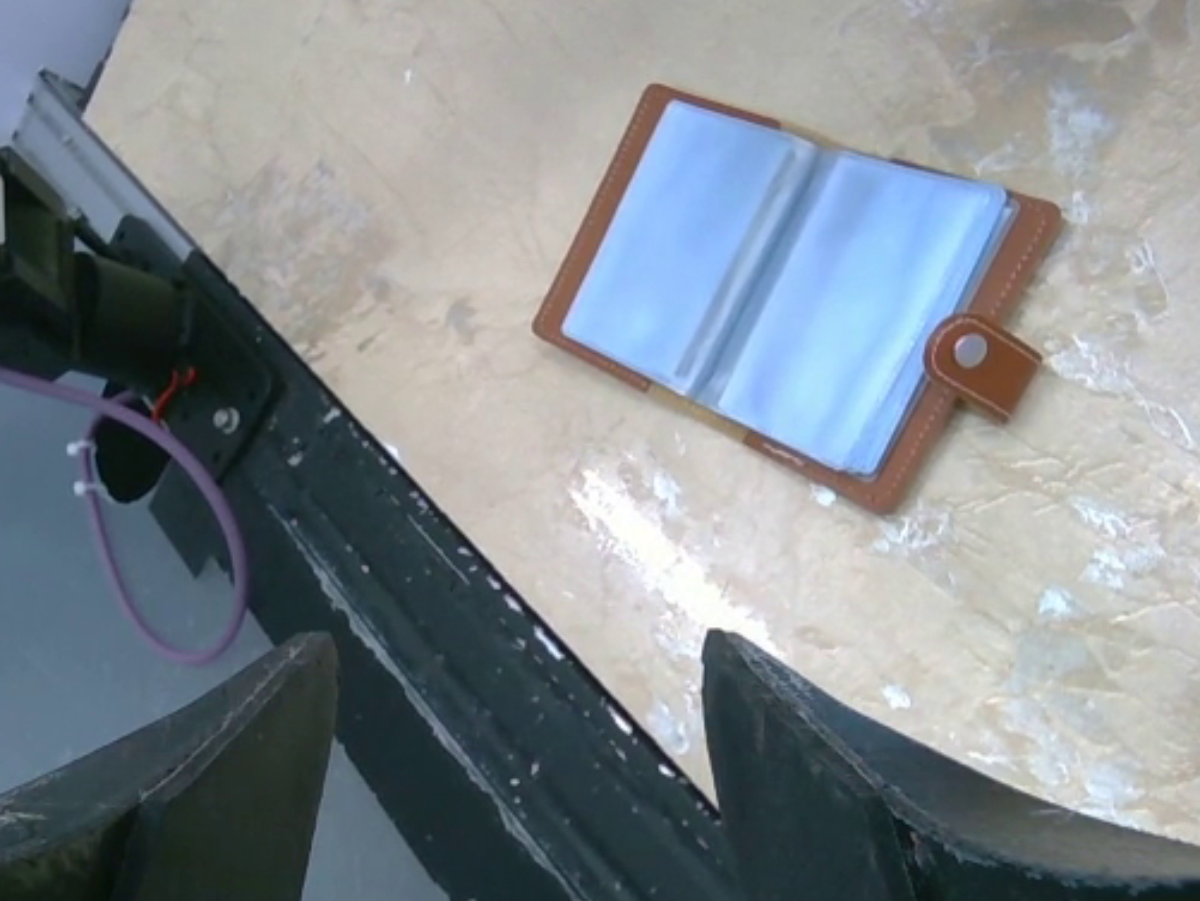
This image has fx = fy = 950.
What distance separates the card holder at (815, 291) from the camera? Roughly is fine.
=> ~31 centimetres
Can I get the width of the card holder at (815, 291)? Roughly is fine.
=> ~10 centimetres
